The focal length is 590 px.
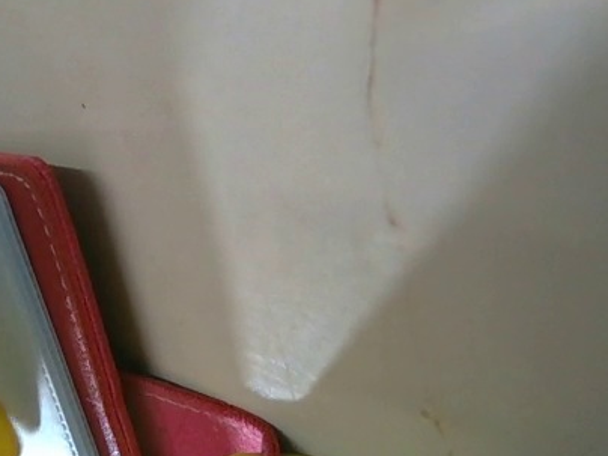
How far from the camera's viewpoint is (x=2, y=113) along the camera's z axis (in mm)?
102

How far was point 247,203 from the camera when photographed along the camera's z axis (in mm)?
73

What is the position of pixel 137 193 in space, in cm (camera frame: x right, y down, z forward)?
(-2.4, -0.5, 8.6)

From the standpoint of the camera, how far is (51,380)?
102 mm

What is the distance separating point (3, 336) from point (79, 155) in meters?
0.042

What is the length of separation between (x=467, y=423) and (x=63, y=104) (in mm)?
72

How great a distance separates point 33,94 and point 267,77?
0.049 m

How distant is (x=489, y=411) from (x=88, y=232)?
0.229 ft

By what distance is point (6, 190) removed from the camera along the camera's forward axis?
9.2 cm

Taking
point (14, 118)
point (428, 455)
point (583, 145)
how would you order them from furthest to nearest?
point (14, 118) → point (428, 455) → point (583, 145)

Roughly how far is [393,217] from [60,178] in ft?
0.203

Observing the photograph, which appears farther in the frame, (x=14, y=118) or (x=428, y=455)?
(x=14, y=118)

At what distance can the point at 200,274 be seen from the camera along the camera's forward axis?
84 mm

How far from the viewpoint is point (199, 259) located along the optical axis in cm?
8.3

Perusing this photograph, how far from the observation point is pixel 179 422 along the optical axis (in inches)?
3.83

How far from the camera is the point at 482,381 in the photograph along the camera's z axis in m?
0.061

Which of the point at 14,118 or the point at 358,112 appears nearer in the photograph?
the point at 358,112

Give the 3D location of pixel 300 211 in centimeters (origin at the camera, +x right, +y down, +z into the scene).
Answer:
(-0.1, -0.2, 6.8)

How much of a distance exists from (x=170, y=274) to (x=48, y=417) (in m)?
0.046

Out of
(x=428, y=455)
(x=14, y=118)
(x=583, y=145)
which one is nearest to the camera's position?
(x=583, y=145)

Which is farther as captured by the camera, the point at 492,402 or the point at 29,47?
the point at 29,47

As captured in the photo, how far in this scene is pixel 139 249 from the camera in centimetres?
9.1

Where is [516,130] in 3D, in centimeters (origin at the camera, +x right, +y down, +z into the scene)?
(1.8, -0.8, 5.1)
